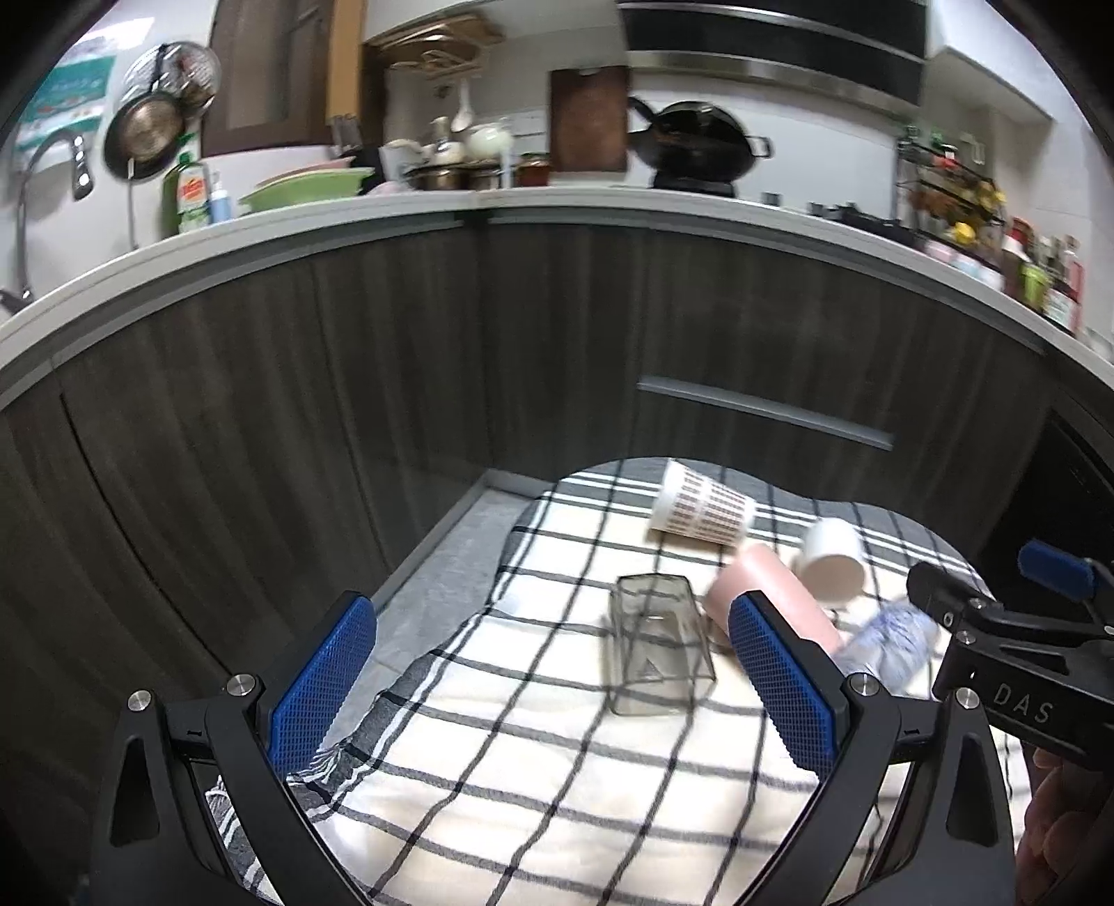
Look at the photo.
If this photo were rotated 90 degrees counterclockwise, would the pink cup @ (756, 567) end up nearer the bottom or top?

top

If a curtain were drawn across the photo starting from the right edge, would the pink cup @ (756, 567) be hidden before the centre is?

yes

